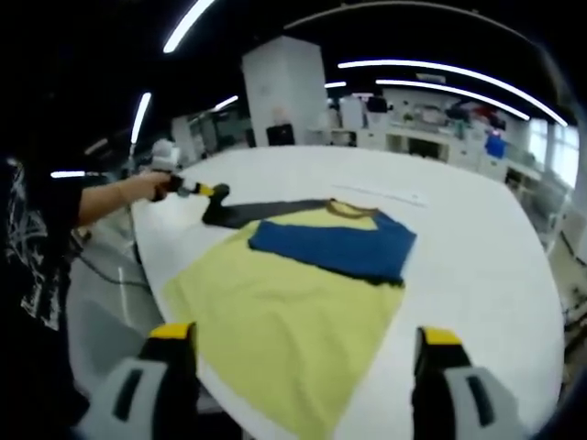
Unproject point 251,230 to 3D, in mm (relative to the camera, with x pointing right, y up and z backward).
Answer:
(-111, 11, -421)

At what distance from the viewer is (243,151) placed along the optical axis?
4.859 feet

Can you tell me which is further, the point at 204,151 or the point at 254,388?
the point at 204,151

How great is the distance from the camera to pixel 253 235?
409mm

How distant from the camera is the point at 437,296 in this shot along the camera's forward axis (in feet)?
0.71

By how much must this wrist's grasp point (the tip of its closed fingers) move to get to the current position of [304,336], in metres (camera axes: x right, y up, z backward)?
(-0.007, -0.071, -0.089)

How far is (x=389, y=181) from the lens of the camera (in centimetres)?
57.7

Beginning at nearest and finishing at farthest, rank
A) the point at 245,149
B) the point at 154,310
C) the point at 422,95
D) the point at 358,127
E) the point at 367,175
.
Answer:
the point at 154,310
the point at 367,175
the point at 245,149
the point at 358,127
the point at 422,95

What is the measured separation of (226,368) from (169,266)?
0.30 metres

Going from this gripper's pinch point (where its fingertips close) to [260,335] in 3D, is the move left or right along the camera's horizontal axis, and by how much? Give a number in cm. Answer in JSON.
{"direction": "left", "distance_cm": 6.4}

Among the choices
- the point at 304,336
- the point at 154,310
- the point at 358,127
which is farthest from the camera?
the point at 358,127

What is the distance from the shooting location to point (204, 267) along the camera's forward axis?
13.71 inches

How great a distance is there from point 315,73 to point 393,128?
202.8cm

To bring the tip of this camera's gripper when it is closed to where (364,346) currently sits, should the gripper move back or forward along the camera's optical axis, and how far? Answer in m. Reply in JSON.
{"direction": "forward", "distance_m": 0.064}

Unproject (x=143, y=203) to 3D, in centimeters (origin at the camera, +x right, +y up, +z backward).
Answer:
(-100.9, 20.7, -91.4)

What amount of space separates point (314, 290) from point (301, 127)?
10.056 ft

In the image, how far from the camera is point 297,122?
8.752 feet

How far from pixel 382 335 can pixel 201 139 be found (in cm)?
602.1

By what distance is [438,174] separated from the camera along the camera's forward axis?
2.018 feet

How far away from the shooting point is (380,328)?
0.676 ft

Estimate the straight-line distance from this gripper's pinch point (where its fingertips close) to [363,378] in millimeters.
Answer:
121

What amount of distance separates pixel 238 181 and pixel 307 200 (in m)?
0.41

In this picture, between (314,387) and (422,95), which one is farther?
(422,95)

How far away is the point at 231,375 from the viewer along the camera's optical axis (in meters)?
0.18

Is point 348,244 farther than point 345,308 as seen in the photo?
Yes

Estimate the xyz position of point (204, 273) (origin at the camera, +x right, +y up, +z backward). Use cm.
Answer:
(-18.8, -7.4, -33.3)

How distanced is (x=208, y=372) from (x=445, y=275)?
0.37 m
